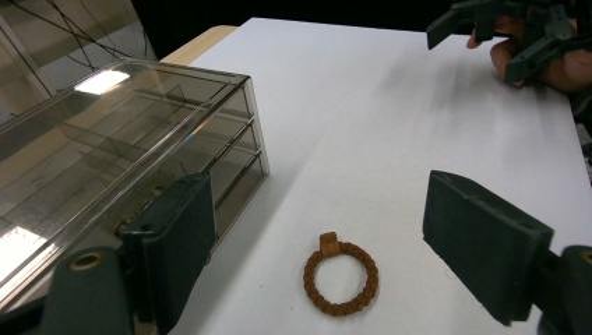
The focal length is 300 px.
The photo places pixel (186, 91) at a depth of 24 cm.
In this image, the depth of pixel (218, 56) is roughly 49 cm.
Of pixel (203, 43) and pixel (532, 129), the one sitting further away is pixel (203, 43).
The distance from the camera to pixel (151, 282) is 7 cm.
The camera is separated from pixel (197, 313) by 20 cm.
